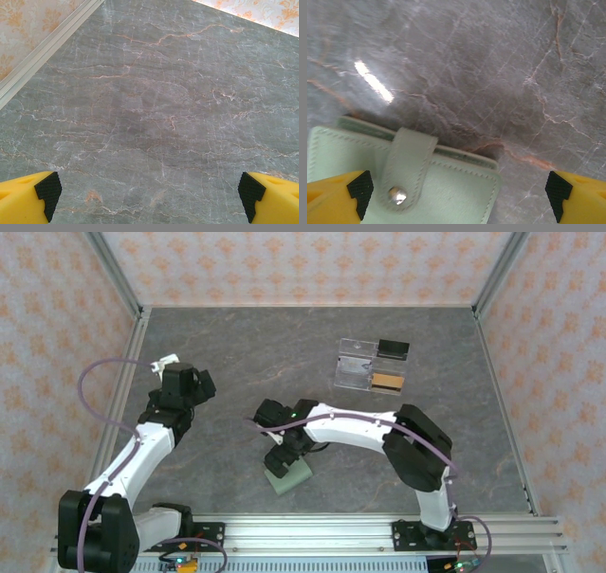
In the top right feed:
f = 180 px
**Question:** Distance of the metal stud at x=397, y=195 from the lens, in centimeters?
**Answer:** Around 10.2 centimeters.

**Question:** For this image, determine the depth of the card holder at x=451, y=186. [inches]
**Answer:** Around 4.1 inches.

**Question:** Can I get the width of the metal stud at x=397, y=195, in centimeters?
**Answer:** Around 1.0 centimeters.

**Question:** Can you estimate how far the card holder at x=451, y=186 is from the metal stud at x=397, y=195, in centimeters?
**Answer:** Around 3.1 centimeters.

